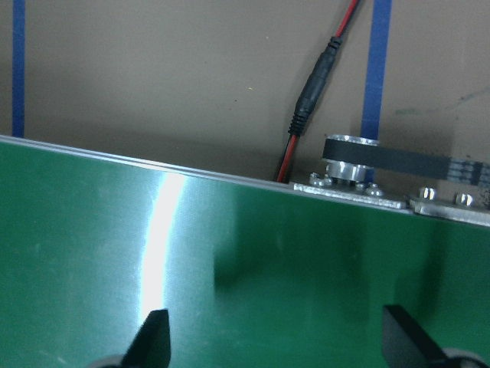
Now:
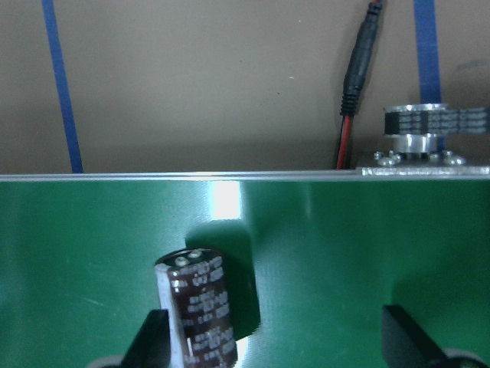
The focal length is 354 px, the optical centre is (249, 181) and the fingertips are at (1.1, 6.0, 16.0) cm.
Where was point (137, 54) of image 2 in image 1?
[104, 31]
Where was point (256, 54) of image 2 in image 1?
[221, 58]
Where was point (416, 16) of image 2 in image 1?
[370, 58]
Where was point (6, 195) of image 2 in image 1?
out of view
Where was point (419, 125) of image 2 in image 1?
[352, 155]
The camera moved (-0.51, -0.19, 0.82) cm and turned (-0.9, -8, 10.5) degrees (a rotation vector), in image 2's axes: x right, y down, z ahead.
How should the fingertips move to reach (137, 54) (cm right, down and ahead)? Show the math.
Same point in image 1: (104, 31)
Lens distortion: small
Corrected for the turn = (104, 31) rotated by (0.9, 8, -10.5) degrees = (134, 55)
Disparity in x = 134 − 137 = -3 px, too small to triangulate
Estimated depth ≈ 24.1 cm
Right of the camera = (x − centre x) × depth / focal length = (137 − 249) × 24.1 / 354 = -7.6 cm
Down from the camera = (y − centre y) × depth / focal length = (54 − 181) × 24.1 / 354 = -8.6 cm
From the fingertips = (right, down, depth) − fingertips = (-7.6, -8.6, 24.1) − (1.1, 6.0, 16.0) = (-8.7, -14.6, 8.1) cm
Between the fingers? no
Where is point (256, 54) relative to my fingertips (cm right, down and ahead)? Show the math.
Same point in image 1: (221, 58)
Lens distortion: small
Corrected for the turn = (221, 58) rotated by (0.9, 8, -10.5) degrees = (248, 55)
Disparity in x = 248 − 256 = -8 px, too small to triangulate
Estimated depth ≈ 21.6 cm
Right of the camera = (x − centre x) × depth / focal length = (256 − 249) × 21.6 / 354 = 0.4 cm
Down from the camera = (y − centre y) × depth / focal length = (54 − 181) × 21.6 / 354 = -7.7 cm
From the fingertips = (right, down, depth) − fingertips = (0.4, -7.7, 21.6) − (1.1, 6.0, 16.0) = (-0.7, -13.7, 5.6) cm
Between the fingers? no
